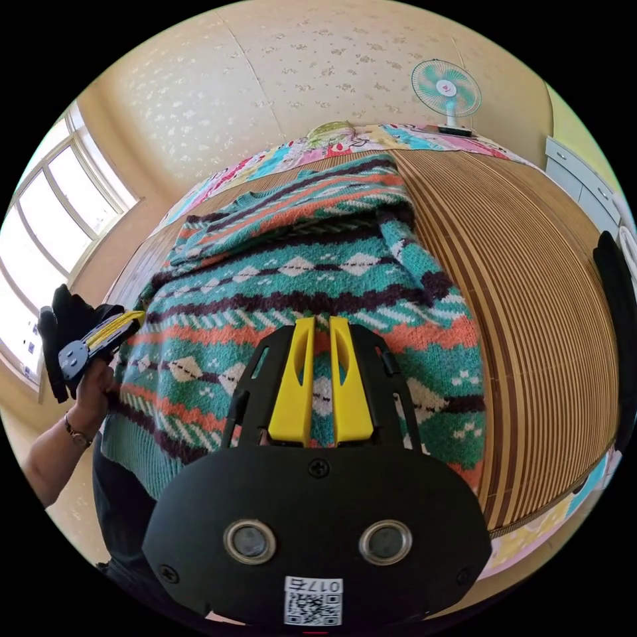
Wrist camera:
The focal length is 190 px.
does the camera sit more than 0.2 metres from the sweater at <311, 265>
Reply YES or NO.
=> NO.
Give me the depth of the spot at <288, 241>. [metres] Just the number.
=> 0.191
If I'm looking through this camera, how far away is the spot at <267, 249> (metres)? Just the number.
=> 0.198
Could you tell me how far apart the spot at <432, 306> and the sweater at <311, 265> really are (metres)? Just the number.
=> 0.109
